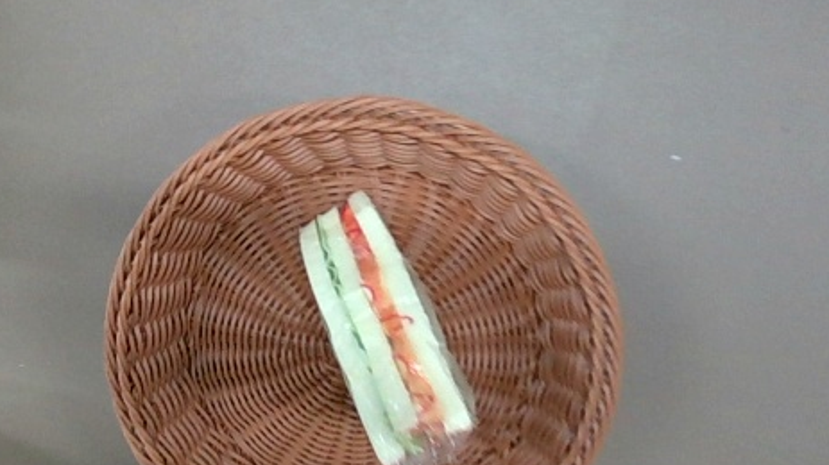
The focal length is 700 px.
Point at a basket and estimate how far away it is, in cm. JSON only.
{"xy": [226, 405], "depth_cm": 45.5}
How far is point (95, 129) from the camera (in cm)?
42.3
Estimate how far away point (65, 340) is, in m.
0.464
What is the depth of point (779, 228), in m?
0.407
